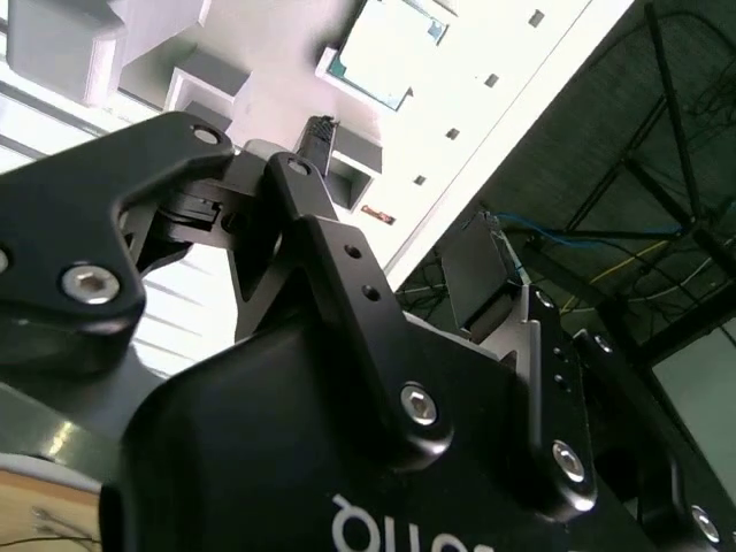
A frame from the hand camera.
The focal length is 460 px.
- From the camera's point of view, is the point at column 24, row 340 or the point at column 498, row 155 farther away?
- the point at column 498, row 155
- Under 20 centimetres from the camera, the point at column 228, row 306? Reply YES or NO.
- NO
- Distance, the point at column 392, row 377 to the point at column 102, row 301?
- 4.3 centimetres
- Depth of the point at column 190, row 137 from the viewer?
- 10.2 centimetres
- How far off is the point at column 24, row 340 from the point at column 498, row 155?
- 30.1 centimetres
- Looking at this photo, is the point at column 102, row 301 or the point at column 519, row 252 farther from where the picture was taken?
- the point at column 519, row 252
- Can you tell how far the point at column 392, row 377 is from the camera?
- 7.2 centimetres
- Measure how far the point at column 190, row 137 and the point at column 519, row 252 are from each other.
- 134.1 centimetres
